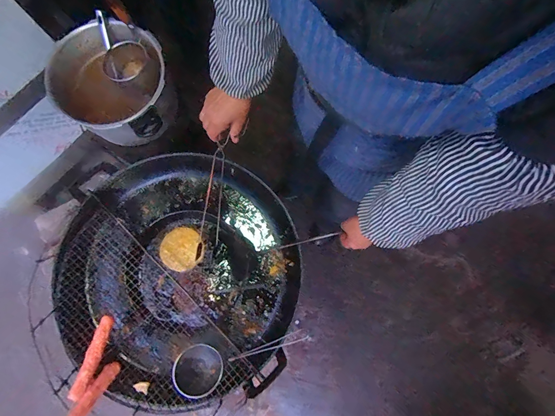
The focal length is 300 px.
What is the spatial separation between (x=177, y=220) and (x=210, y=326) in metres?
0.275

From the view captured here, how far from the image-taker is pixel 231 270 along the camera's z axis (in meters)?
0.760

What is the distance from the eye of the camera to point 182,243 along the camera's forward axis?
0.769 m

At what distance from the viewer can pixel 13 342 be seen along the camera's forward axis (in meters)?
1.307

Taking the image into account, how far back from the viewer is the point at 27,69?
87.1 cm

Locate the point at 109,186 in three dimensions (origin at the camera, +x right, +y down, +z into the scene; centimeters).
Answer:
(-40.3, -5.1, 72.8)

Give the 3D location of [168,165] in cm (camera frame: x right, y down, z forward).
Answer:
(-27.1, -10.6, 75.1)

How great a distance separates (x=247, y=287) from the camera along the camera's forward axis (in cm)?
74.5

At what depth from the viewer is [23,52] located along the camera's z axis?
84.1 cm

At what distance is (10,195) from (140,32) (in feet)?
2.520

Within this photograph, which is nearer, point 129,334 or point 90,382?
point 90,382

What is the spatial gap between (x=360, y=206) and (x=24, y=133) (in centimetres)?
105.4

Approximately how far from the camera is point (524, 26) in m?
0.156

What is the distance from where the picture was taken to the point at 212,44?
0.496 meters

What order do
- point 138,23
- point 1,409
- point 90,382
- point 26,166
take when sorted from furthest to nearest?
point 1,409, point 26,166, point 138,23, point 90,382

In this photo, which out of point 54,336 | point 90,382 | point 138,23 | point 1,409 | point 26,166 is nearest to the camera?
point 90,382

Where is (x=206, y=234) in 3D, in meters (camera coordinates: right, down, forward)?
(-0.183, 0.068, 0.775)

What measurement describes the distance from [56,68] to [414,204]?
2.882ft

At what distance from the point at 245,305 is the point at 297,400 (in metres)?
0.708

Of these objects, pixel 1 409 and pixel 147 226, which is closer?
pixel 147 226

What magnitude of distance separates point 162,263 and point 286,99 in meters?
0.755

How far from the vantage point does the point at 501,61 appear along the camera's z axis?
0.177 m
